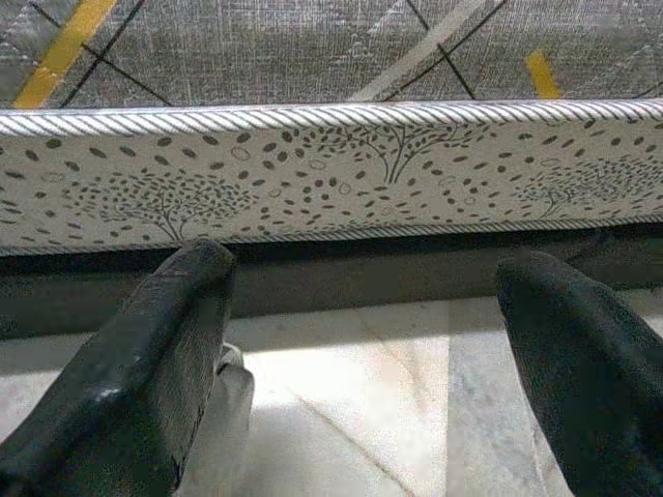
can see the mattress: yes
